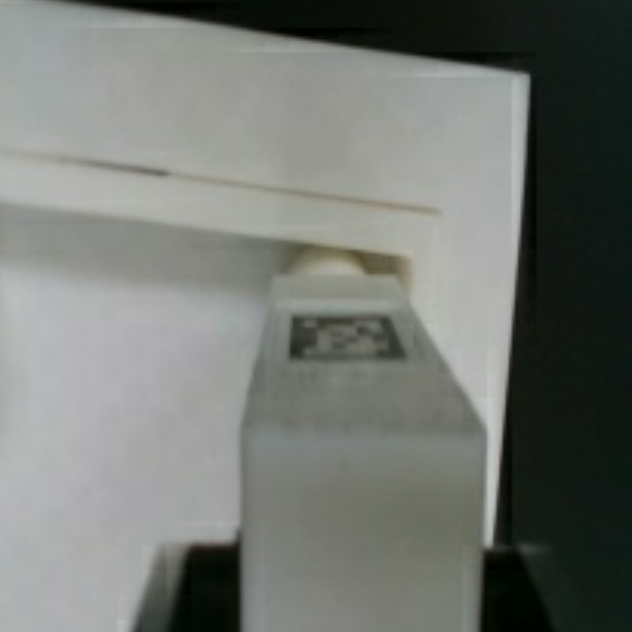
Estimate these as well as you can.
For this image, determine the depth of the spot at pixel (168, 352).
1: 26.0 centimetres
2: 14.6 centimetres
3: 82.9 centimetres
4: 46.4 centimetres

2

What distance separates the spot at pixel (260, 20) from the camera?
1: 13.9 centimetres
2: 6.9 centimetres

1

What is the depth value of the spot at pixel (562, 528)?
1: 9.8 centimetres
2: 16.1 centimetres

2

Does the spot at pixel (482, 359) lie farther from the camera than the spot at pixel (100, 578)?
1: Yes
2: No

2

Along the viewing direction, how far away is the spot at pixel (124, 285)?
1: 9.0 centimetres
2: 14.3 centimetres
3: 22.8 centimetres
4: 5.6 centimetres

2

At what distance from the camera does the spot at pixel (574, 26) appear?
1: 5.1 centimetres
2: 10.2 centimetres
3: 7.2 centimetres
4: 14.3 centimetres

4

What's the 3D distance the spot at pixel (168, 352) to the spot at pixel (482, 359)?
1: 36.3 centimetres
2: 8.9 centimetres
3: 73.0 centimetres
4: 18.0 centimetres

2

